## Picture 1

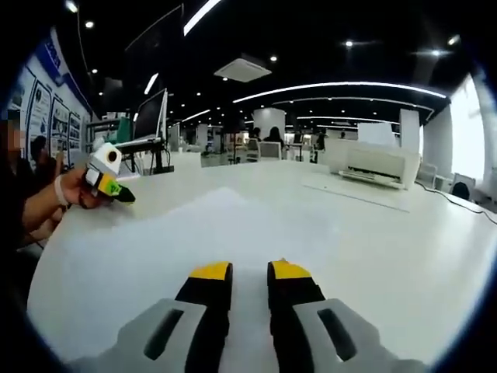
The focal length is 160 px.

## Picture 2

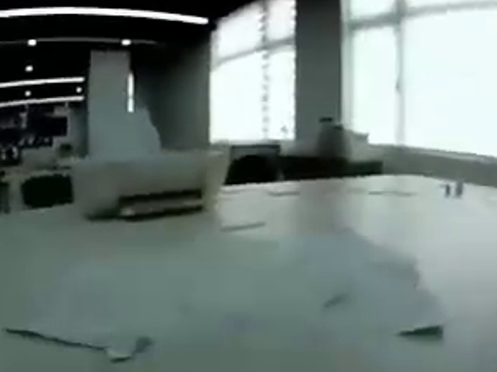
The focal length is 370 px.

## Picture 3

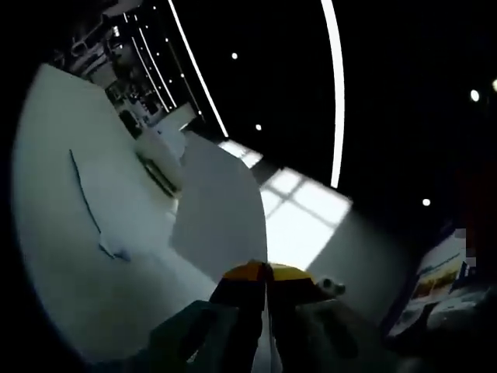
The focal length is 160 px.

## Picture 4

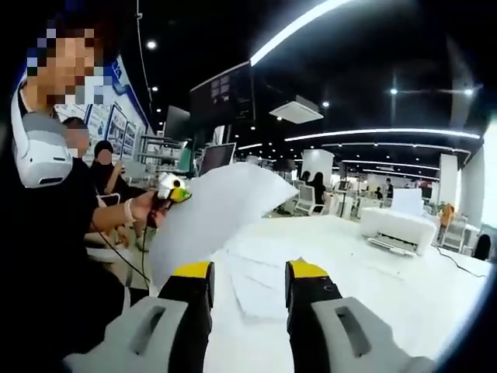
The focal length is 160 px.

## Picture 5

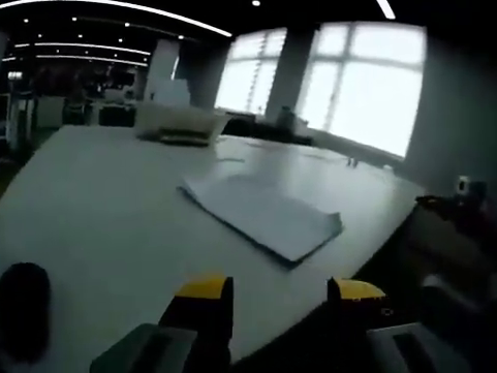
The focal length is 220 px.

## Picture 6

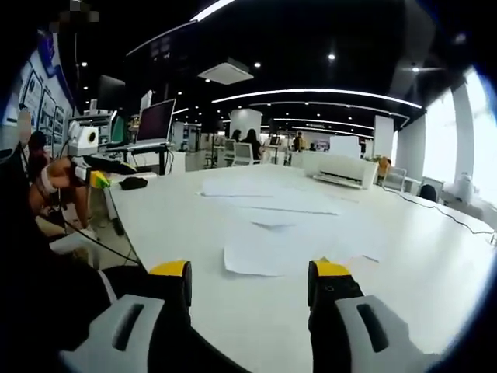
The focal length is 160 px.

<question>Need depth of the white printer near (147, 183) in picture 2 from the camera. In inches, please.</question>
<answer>37.5 inches from the camera.</answer>
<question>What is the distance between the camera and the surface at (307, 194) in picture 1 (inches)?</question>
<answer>14.1 inches from the camera.</answer>
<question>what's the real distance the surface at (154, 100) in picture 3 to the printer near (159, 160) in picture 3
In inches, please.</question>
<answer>The distance is about 258.1 inches.</answer>
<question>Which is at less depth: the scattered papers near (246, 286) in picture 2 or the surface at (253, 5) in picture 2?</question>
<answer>It looks like the scattered papers near (246, 286) in picture 2 is nearer.</answer>
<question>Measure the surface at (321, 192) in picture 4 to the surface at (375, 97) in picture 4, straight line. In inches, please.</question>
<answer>Estimated: 89.9 inches.</answer>
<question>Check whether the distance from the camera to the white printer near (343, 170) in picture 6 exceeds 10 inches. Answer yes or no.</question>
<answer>yes</answer>
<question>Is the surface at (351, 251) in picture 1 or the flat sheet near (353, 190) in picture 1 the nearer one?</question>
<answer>The surface at (351, 251) in picture 1 is closer.</answer>
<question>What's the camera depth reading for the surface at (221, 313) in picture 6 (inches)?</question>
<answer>4.7 inches or so.</answer>
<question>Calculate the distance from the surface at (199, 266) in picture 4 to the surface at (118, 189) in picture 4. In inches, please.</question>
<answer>Around 75.3 inches.</answer>
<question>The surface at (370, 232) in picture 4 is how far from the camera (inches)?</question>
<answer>24.9 inches or so.</answer>
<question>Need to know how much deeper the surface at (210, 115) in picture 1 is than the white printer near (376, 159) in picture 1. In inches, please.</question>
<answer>The gap is 180.8 inches.</answer>
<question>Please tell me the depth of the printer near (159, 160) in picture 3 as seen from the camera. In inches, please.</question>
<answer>About 27.3 inches from the camera.</answer>
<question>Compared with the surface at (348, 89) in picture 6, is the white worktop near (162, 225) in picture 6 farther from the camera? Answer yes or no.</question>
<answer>no</answer>
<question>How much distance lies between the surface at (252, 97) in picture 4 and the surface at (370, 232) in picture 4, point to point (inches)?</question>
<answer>It comes to 36.0 inches.</answer>
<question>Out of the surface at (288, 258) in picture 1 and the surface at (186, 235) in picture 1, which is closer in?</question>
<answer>Looks like the surface at (288, 258) in picture 1.</answer>
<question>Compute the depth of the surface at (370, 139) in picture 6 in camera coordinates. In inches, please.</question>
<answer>It's 186.1 inches away.</answer>
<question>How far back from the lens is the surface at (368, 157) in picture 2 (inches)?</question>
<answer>Estimated at 107.8 inches.</answer>
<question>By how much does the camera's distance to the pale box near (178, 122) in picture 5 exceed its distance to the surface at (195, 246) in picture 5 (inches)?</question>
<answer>25.2 inches.</answer>
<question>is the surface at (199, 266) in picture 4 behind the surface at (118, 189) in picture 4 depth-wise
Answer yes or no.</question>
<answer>no</answer>
